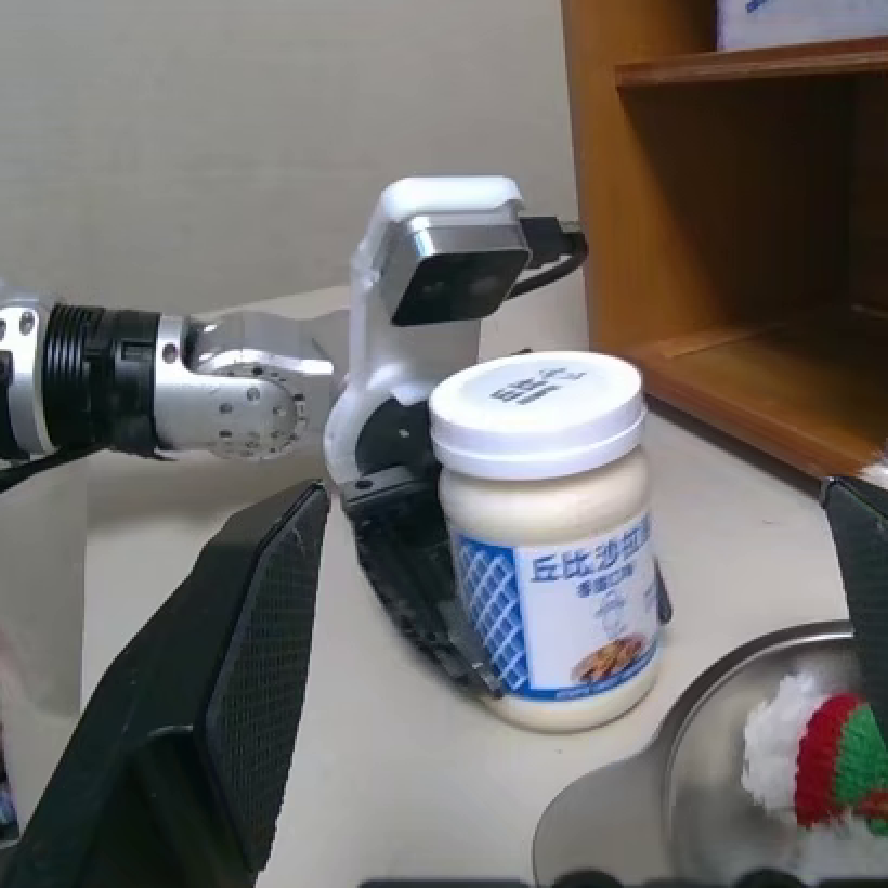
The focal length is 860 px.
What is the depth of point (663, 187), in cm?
43.5
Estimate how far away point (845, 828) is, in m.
0.16
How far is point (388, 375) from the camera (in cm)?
29.7
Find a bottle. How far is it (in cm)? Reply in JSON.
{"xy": [536, 432], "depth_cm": 21.0}
